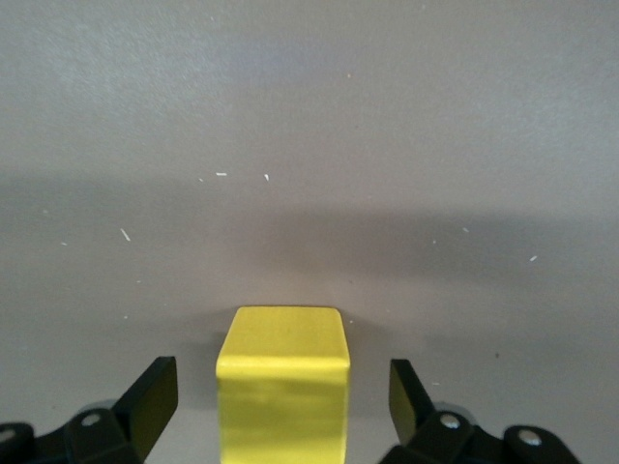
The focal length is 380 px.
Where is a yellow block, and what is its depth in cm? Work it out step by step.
Pixel: (284, 360)
Opposite edges: (218, 385), (348, 385)
Apparent size = 348 - 218 = 130 px
Physical size ≈ 4.8 cm
Depth = focal length · physical size / apparent size = 380 · 4.8 / 130 = 14.0 cm
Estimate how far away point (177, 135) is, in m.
0.16
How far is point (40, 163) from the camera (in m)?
0.17
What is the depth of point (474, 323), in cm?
18.3
